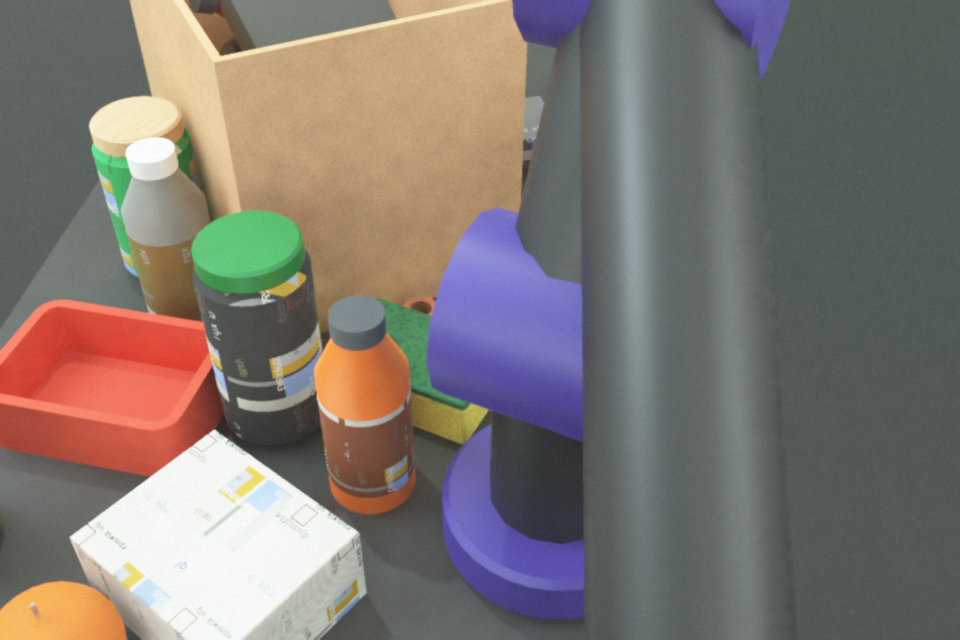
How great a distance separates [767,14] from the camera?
42.6cm

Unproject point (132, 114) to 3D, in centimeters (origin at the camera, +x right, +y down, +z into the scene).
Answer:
(-24.2, -14.3, 70.5)

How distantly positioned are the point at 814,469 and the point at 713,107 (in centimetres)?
132.3

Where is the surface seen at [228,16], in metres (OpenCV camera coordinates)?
(-0.172, -0.208, 0.694)

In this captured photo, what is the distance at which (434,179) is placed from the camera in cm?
68.6

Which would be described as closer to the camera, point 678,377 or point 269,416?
point 678,377

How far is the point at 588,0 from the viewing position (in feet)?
1.40

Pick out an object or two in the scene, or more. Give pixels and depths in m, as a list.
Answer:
- jar [260,324]: 0.570 m
- tray [107,380]: 0.682 m

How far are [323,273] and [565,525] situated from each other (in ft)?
0.85

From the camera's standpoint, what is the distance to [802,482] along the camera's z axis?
1.58 metres

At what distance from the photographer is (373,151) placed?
0.65 meters

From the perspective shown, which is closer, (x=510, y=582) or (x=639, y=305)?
(x=639, y=305)

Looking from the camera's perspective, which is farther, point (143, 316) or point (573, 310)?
point (143, 316)

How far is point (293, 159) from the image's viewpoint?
2.051ft

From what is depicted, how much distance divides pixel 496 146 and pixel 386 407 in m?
0.23

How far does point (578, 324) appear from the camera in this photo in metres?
0.44

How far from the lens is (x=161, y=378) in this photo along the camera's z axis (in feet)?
2.24

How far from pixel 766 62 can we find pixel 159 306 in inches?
17.20
